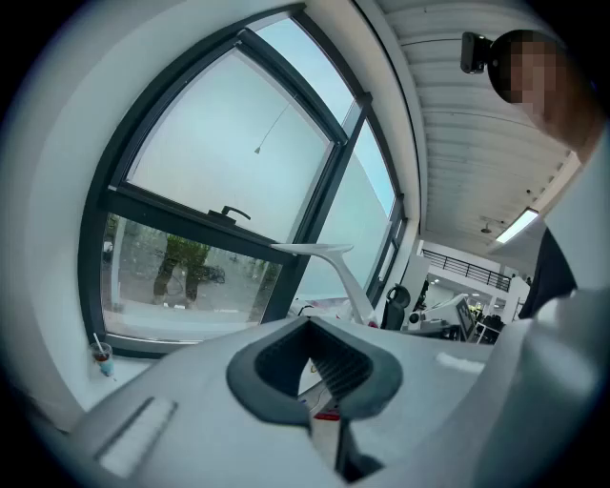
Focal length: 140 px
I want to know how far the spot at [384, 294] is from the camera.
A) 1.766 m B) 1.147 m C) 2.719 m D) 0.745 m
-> C) 2.719 m
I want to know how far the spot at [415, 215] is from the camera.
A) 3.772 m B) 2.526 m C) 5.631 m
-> B) 2.526 m
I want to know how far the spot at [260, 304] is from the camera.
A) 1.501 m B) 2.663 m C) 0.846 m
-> C) 0.846 m
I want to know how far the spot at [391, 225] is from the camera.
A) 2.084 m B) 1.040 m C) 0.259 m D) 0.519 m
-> A) 2.084 m
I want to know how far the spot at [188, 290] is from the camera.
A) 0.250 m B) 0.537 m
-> B) 0.537 m
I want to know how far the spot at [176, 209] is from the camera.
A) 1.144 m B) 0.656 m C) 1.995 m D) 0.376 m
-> D) 0.376 m
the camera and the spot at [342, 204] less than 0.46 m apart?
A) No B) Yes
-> A) No
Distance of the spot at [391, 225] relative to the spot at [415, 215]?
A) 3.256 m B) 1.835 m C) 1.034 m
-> C) 1.034 m
